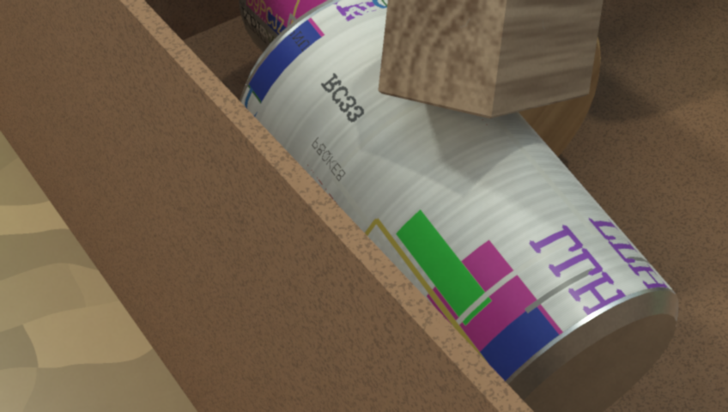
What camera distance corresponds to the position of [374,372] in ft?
0.776

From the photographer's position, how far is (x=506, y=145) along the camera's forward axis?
0.334 metres

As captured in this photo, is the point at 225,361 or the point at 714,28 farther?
the point at 714,28

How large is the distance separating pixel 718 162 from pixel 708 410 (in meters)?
0.110

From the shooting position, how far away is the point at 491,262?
1.031 feet

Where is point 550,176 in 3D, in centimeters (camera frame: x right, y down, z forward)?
(4.7, -0.7, 33.2)

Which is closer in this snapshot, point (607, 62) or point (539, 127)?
point (539, 127)

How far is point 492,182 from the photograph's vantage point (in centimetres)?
32.5

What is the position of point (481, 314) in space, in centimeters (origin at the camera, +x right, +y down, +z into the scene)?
(2.8, 2.6, 31.2)

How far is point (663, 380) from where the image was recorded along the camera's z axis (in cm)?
40.1

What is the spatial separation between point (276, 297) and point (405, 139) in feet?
0.251

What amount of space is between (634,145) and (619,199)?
2.9 centimetres

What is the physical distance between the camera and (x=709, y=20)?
52.7 cm

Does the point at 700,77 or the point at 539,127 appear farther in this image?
the point at 700,77

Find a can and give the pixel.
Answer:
(468, 215)

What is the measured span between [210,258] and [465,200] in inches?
2.52

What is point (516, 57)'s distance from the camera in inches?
12.29

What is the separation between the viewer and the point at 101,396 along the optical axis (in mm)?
418
